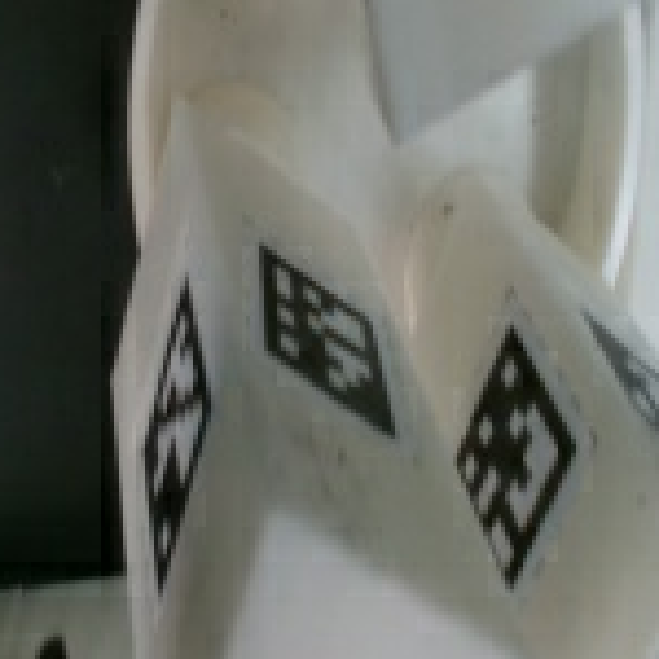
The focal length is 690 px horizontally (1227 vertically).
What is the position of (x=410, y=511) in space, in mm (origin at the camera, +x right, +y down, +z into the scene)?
(10, 13, 85)

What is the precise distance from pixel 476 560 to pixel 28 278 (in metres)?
0.128

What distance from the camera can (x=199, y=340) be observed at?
98 millimetres

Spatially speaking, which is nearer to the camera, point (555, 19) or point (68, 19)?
point (555, 19)

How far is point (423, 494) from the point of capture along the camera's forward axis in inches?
3.53

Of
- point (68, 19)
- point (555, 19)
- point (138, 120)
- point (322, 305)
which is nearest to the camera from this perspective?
point (555, 19)

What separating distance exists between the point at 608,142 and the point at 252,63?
0.076 m

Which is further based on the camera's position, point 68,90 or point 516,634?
point 68,90

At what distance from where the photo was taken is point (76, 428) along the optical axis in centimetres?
18.3

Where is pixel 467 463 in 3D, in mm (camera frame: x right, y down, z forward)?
(25, 14, 127)

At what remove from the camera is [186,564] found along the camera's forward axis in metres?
0.091

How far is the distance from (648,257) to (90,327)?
0.131 metres

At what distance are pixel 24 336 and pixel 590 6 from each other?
0.149 m

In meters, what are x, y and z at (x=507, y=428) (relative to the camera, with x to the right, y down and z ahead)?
(0.031, 0.010, 0.120)

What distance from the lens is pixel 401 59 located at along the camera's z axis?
69mm

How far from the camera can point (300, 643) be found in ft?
0.249

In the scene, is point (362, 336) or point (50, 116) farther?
point (50, 116)

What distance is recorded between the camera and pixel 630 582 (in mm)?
95

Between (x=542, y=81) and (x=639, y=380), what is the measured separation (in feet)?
0.173

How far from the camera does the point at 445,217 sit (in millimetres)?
153

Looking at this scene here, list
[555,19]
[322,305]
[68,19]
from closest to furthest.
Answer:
[555,19]
[322,305]
[68,19]

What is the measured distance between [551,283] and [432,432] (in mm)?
33

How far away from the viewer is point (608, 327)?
0.128 metres
